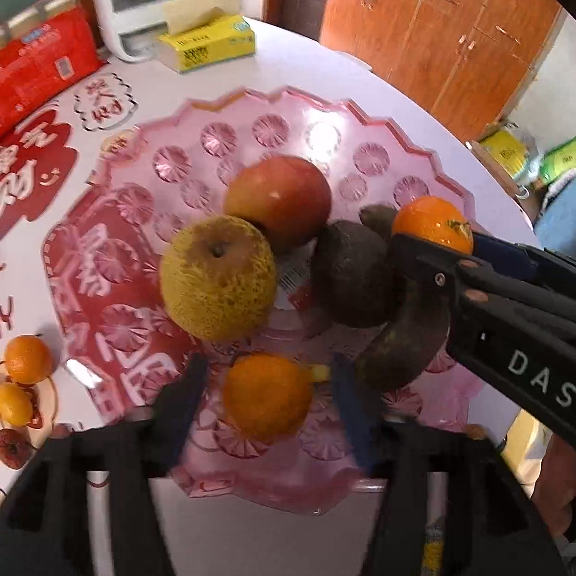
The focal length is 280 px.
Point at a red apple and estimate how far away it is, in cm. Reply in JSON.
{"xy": [280, 202], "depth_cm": 16.0}
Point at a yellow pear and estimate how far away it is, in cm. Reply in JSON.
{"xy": [218, 278], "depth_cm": 13.2}
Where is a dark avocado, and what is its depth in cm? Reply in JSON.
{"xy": [352, 276], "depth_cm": 15.4}
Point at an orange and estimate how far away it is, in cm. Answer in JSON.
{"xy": [266, 396], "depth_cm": 10.8}
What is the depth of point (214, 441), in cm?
11.7
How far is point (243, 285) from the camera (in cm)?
13.5
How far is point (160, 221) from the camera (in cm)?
18.6
